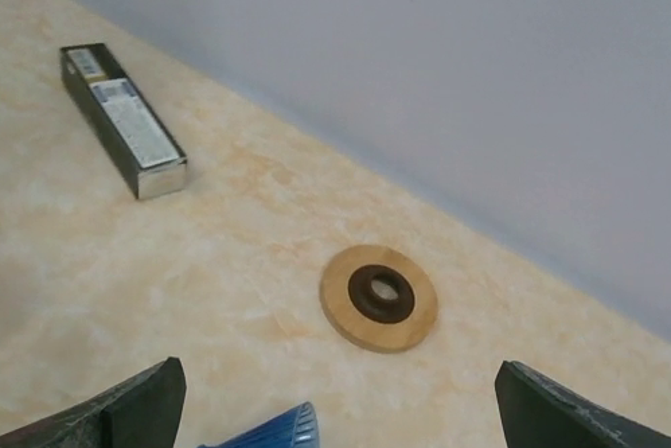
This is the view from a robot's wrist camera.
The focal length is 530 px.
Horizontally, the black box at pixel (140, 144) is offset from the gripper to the left.
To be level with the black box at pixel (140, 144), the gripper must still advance 35 cm.
